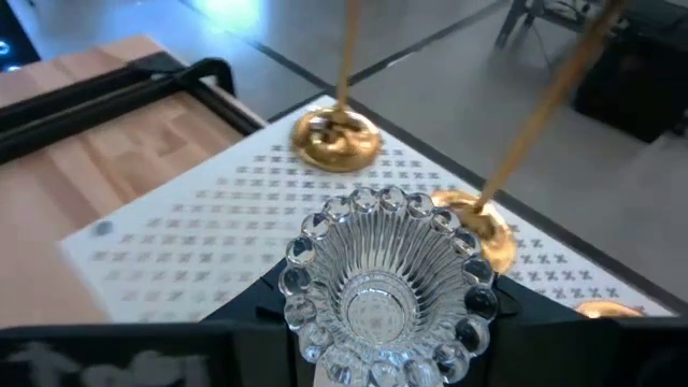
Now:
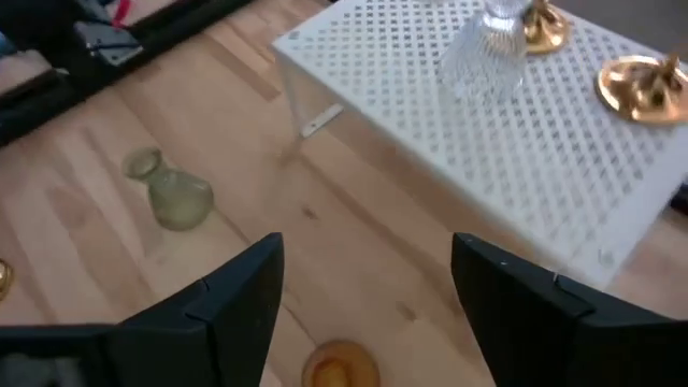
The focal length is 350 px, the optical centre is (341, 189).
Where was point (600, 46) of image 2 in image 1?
[555, 271]
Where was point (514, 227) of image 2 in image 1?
out of view
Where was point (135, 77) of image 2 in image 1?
out of view
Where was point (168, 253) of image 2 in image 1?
out of view
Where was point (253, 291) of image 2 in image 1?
on the gripper
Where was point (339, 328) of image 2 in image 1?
out of view
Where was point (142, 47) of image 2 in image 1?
out of view
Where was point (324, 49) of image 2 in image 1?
[146, 262]
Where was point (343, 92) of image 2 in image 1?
hidden
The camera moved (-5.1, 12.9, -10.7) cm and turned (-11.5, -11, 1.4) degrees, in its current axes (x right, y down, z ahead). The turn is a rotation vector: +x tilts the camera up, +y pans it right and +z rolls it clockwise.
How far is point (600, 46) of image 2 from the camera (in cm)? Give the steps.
In image 1: (555, 271)
Lens distortion: small
Corrected for the turn = (555, 271) rotated by (11.5, 11, -1.4) degrees = (654, 199)
Disparity in y = 199 - 46 = 153 px
Pixels from centre = 199 - 189 = 10 px
Depth = (focal length * move down - pixels from centre * move ahead) / disparity = (350 * 12.9 - 10 * (-10.7)) / 153 = (4515 - (-107)) / 153 = 4622 / 153 = 30.2 cm
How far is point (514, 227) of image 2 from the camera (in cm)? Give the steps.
In image 1: out of view, so can't triangulate
Estimated depth ≈ 22.5 cm
